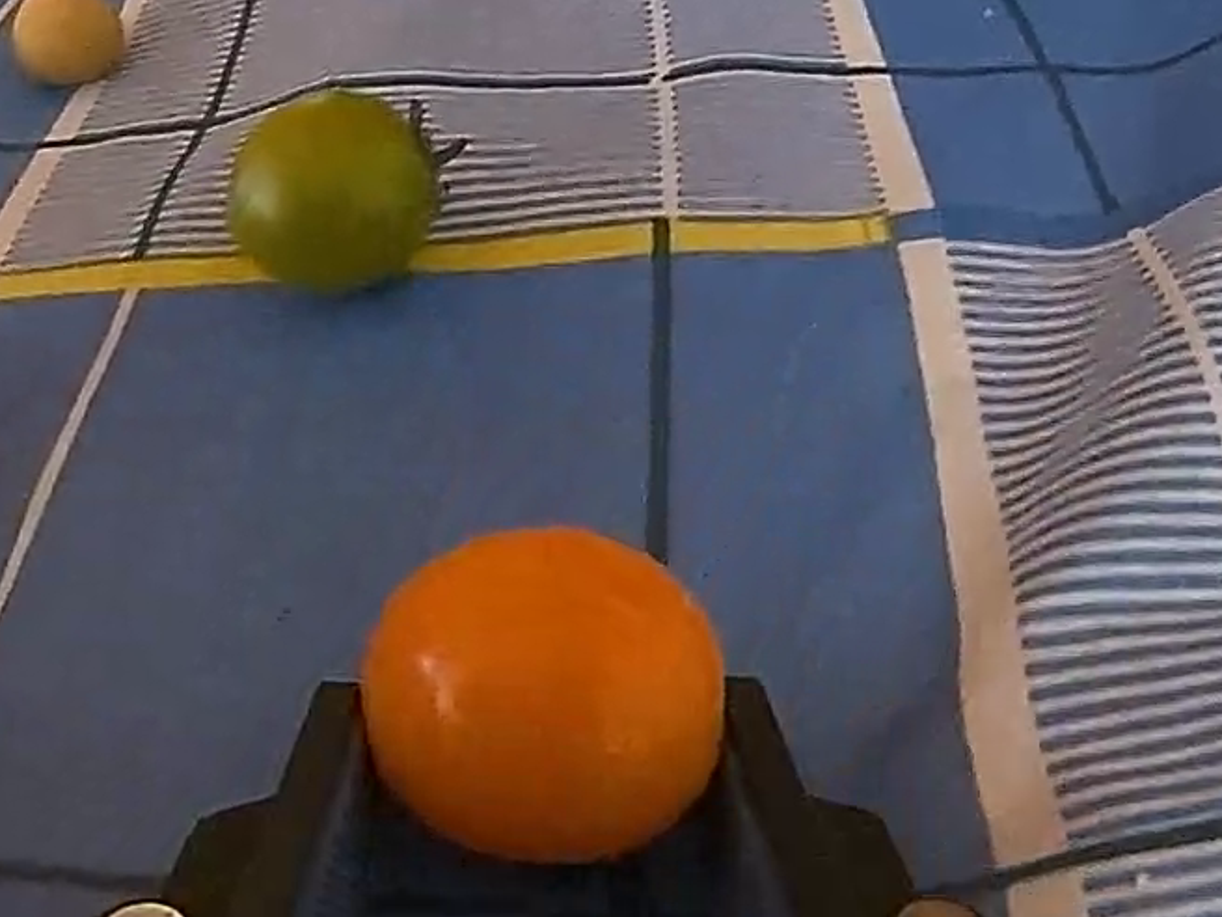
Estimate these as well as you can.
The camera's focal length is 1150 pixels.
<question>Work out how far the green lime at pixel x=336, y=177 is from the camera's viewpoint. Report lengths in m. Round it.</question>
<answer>Roughly 0.17 m.</answer>
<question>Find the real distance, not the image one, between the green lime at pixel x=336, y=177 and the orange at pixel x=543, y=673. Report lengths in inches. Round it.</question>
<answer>Roughly 4 in.</answer>
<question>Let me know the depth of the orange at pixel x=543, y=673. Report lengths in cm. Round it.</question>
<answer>Roughly 10 cm.</answer>
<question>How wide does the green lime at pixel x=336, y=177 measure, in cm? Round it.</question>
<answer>Roughly 3 cm.</answer>
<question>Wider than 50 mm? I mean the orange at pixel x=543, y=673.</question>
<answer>No.</answer>
